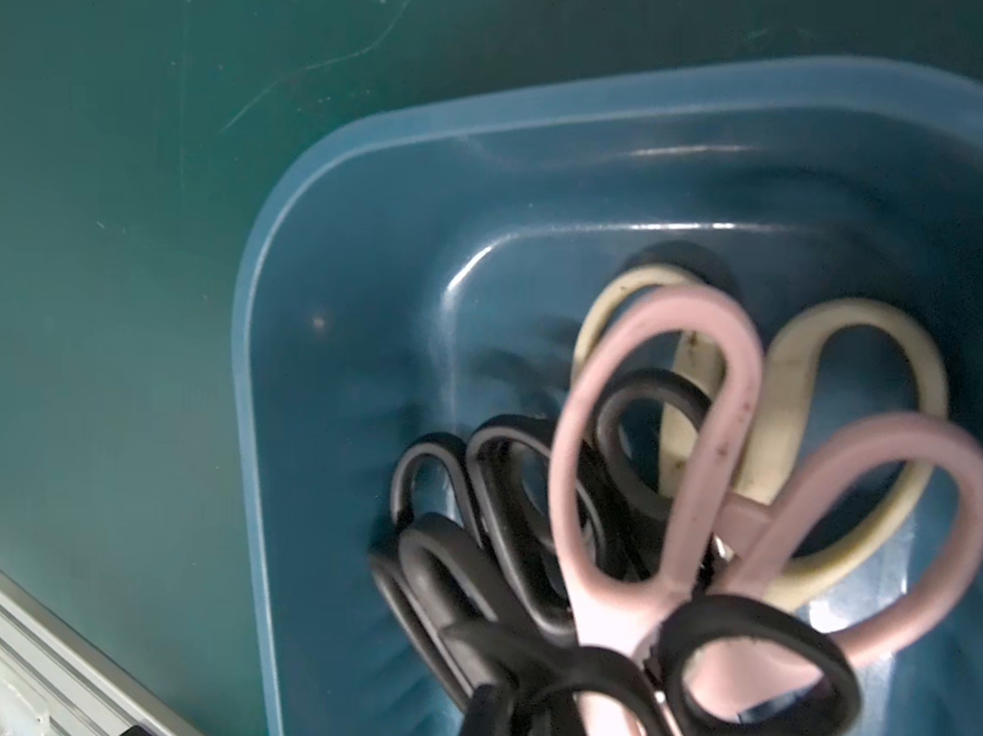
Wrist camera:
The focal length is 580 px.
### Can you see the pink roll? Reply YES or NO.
NO

### Left/right offset of the box at 284,354 with respect to the end effector? Answer in a sentence. If something is missing from the image, reply can't see it.
To line the gripper up with the box at 284,354, it needs to move 0.05m left.

